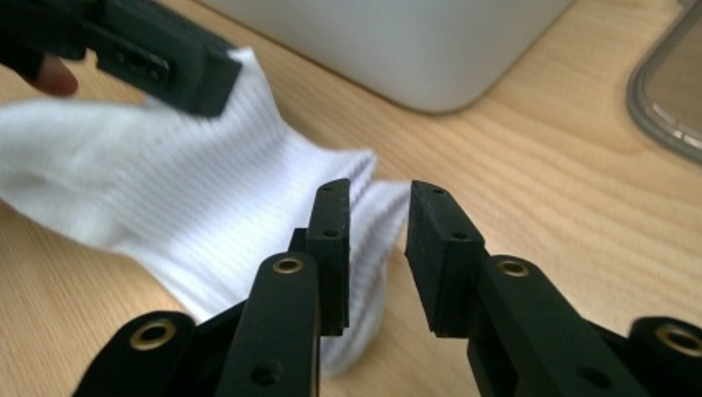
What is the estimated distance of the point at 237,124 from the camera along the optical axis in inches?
5.63

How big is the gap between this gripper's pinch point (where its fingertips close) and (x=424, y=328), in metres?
0.051

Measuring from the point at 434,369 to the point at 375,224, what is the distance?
5.5 cm

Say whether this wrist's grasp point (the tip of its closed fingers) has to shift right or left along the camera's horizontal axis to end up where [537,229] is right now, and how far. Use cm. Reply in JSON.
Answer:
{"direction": "right", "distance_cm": 6.8}

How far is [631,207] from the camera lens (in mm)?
143

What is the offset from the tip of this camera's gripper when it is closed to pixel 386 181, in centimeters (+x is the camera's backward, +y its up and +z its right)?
(-5.2, 1.2, 0.9)

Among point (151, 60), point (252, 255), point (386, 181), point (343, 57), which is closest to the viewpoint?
point (151, 60)

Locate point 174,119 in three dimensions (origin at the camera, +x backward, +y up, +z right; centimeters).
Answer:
(-13.3, 3.0, -6.5)

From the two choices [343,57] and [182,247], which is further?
[343,57]

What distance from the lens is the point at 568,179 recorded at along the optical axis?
0.152 metres

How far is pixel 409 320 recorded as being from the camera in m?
0.131

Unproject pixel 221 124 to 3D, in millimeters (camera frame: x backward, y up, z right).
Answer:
(-140, 29, -49)

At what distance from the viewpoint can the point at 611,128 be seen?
0.163m

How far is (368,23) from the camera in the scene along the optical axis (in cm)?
15.2

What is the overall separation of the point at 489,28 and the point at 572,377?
13.5 cm

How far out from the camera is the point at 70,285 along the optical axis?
155mm

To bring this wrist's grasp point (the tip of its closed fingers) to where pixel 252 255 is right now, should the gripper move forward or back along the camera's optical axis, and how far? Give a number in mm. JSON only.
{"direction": "forward", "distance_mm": 30}

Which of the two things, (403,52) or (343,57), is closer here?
(403,52)

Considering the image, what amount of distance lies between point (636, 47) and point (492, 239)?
0.142 metres

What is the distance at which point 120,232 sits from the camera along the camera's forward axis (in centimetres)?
14.7

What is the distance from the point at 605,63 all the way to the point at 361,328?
0.604ft

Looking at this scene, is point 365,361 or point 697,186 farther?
point 697,186

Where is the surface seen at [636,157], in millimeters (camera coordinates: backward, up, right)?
(-154, 18, 126)

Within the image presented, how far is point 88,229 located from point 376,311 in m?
0.119

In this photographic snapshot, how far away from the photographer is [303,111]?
192 millimetres

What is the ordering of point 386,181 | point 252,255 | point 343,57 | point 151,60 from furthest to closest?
point 343,57 → point 386,181 → point 252,255 → point 151,60

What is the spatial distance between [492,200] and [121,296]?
0.162m
